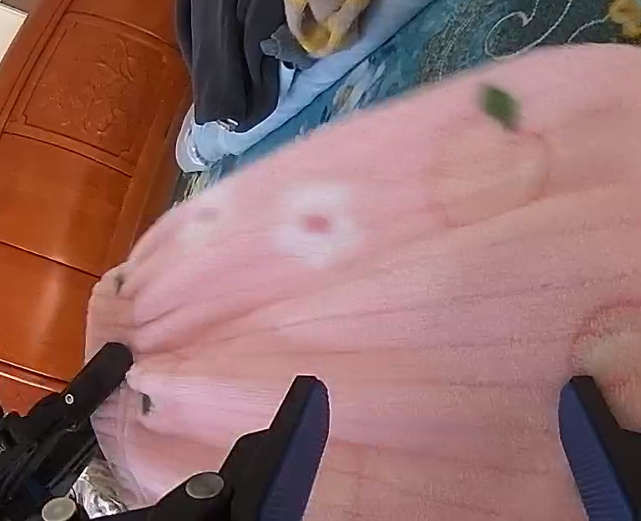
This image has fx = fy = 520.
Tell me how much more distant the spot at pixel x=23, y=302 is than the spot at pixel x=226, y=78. Approximately 60.5 cm
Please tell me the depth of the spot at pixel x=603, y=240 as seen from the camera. Approximately 11.9 cm
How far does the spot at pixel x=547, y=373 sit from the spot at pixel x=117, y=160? Approximately 128.2 cm
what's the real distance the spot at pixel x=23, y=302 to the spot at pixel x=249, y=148 Approximately 75.4 cm
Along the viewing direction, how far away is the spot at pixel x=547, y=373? Approximately 12.1 cm
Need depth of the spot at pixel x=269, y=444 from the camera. Approximately 9.5 cm
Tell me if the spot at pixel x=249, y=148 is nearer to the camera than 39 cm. No
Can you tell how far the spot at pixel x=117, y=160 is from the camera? Approximately 122.6 cm
